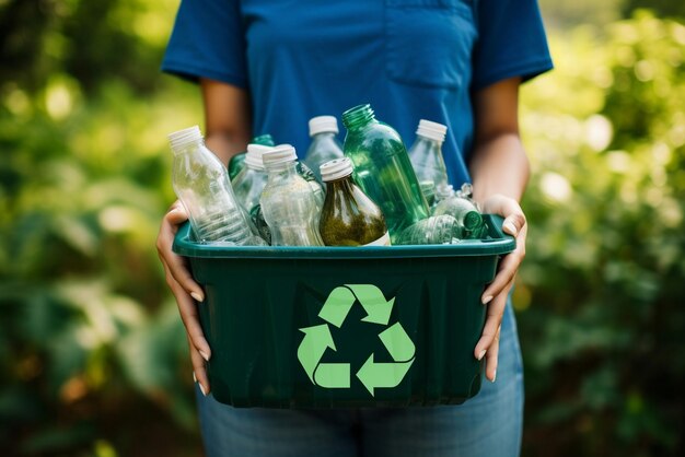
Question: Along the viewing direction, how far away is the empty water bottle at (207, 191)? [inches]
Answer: 40 in

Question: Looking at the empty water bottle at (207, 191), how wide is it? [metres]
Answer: 0.05 m

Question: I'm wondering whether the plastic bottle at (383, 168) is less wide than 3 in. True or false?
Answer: True

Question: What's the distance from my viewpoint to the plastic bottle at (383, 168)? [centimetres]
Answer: 103 cm

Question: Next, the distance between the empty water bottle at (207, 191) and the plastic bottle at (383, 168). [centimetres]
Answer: 18 cm

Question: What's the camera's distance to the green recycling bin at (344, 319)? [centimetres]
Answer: 95 cm

